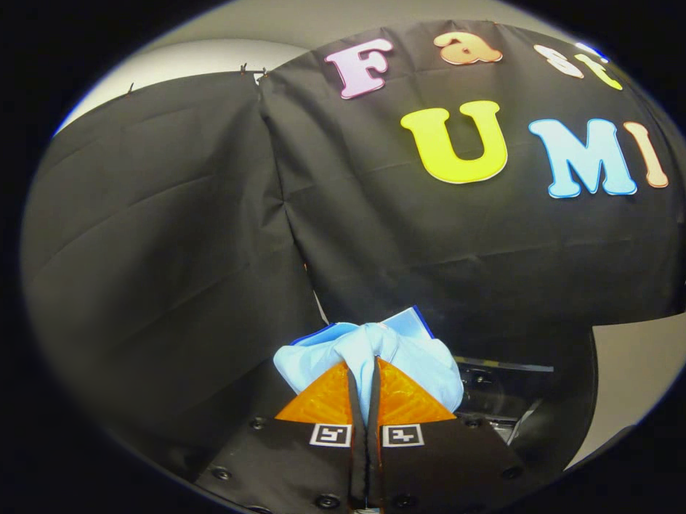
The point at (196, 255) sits 61cm from the camera.
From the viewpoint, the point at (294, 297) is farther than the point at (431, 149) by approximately 14cm.
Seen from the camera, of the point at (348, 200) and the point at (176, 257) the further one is the point at (348, 200).
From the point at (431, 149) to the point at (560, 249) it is 57cm.
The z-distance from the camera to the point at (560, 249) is 52cm.
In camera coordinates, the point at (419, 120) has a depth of 62cm.
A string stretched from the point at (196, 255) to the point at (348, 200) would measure 52cm.
